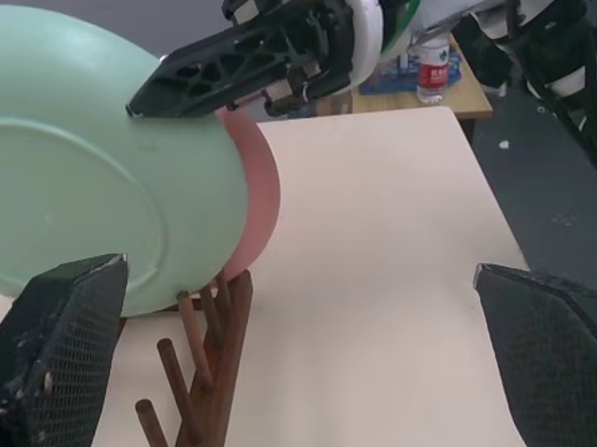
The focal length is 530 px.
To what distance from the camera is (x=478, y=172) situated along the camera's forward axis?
21.22 inches

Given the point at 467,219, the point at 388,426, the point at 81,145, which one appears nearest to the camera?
the point at 81,145

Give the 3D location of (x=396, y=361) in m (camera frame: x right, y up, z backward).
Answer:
(0.064, -0.091, -0.350)

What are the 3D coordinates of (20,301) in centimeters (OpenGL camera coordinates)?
(-4.0, -1.1, -7.3)

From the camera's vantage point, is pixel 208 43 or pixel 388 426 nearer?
pixel 208 43

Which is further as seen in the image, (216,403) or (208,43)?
(216,403)

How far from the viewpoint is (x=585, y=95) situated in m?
0.33

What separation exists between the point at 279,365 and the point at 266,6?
0.23 meters

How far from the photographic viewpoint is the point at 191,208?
24.4cm

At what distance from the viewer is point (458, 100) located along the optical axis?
108.6 cm

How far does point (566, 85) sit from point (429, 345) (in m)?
0.18

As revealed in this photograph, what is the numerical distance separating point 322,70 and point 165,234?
102 millimetres

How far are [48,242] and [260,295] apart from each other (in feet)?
0.63

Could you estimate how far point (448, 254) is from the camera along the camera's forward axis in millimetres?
437

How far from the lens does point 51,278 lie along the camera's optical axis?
79 millimetres

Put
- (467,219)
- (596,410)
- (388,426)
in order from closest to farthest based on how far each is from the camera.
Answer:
(596,410)
(388,426)
(467,219)

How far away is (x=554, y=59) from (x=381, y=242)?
0.642ft

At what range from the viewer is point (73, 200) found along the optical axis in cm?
23.7

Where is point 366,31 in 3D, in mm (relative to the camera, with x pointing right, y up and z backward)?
(28, 78, -223)

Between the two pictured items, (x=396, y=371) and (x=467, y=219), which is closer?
(x=396, y=371)

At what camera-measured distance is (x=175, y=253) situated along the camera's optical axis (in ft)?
0.84

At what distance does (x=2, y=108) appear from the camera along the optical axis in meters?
0.21
